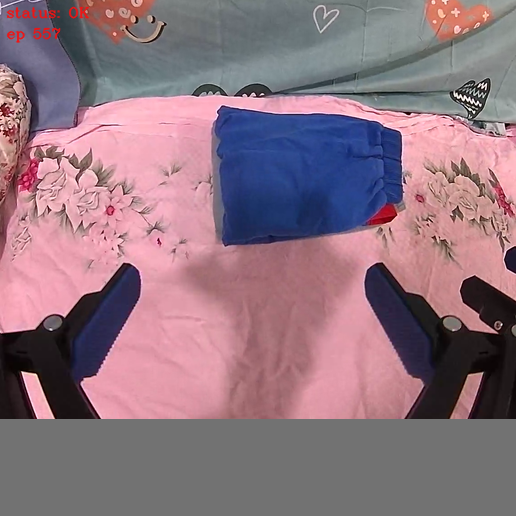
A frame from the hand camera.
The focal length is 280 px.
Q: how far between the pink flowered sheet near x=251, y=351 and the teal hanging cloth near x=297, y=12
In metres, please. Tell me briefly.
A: Best guess: 0.470 m.
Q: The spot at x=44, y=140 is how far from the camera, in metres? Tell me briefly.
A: About 0.382 m.
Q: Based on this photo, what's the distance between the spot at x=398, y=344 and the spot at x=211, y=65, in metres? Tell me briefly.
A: Somewhere around 0.480 m.
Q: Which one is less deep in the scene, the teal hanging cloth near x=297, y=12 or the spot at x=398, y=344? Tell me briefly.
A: The spot at x=398, y=344.
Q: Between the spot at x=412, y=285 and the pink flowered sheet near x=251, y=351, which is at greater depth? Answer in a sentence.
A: That's the spot at x=412, y=285.
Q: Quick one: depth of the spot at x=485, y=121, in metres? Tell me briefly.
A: About 0.501 m from the camera.
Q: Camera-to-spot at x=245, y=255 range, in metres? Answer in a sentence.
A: I'd say 0.329 m.
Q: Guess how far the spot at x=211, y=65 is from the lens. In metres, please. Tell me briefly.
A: Roughly 0.434 m.
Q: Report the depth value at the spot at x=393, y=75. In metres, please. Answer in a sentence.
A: I'd say 0.429 m.
